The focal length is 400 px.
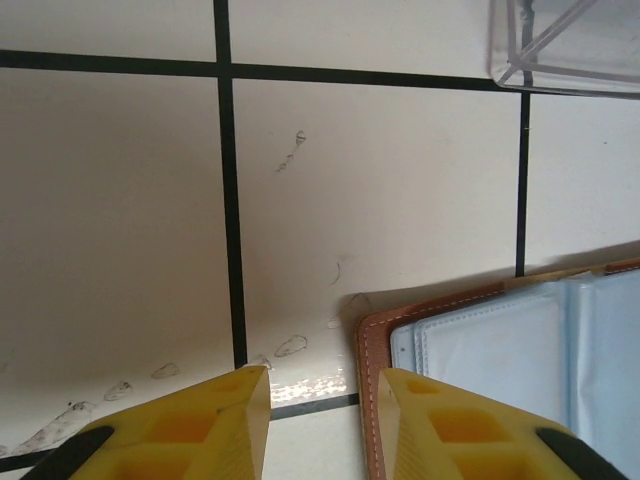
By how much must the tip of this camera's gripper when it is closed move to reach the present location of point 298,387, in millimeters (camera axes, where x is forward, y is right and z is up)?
(28, -7, -11)

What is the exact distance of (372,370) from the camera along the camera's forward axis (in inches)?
4.89

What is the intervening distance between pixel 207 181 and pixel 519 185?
0.342 ft

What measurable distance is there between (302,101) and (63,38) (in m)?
0.060

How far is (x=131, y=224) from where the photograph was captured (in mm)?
103

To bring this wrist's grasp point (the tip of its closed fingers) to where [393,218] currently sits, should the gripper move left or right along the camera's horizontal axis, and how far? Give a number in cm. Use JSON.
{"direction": "right", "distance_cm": 2.2}

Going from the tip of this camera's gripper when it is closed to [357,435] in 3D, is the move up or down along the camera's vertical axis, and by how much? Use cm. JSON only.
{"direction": "down", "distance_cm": 3.0}

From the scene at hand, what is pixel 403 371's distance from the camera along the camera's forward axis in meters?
0.087

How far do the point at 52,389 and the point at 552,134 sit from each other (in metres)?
0.174

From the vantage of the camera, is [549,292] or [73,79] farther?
[549,292]

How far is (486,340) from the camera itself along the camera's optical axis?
0.126m

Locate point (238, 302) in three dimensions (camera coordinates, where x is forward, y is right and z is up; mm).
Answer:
(113, -23, -17)

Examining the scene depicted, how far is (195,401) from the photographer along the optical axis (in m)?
0.073

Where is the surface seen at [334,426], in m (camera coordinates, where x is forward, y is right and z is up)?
(0.127, 0.005, -0.059)

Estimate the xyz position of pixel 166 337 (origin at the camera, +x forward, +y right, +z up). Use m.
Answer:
(0.109, -0.042, -0.026)

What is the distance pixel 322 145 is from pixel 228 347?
6.5 centimetres

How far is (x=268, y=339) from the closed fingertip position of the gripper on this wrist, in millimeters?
29

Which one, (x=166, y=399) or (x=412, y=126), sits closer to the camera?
(x=166, y=399)

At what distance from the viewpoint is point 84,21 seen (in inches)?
3.74

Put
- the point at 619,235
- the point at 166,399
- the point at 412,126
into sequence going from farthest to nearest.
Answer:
the point at 619,235
the point at 412,126
the point at 166,399

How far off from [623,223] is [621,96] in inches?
1.88

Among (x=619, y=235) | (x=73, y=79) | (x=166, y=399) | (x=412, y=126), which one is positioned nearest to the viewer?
(x=166, y=399)

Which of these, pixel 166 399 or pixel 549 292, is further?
pixel 549 292

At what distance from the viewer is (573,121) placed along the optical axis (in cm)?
14.0

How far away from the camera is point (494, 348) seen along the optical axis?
128 millimetres

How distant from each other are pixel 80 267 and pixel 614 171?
0.183m

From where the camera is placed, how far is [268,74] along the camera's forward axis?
0.357ft
